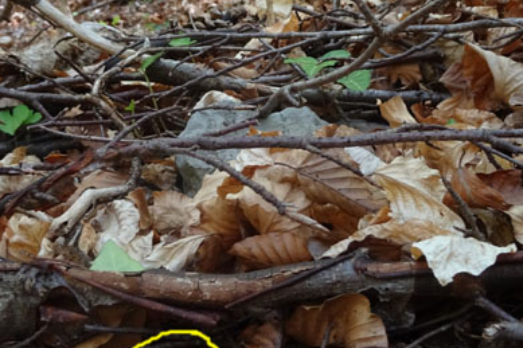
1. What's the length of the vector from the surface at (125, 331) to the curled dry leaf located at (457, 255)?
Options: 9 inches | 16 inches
9 inches
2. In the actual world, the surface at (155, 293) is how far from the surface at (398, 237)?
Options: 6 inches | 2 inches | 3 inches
6 inches
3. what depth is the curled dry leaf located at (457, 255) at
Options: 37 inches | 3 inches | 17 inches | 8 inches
17 inches
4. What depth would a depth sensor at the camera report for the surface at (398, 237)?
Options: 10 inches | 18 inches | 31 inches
18 inches
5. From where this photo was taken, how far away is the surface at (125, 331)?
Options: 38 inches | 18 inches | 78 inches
18 inches
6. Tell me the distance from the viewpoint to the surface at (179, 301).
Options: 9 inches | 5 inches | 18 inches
18 inches
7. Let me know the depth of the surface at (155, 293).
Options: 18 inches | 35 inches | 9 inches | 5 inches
18 inches
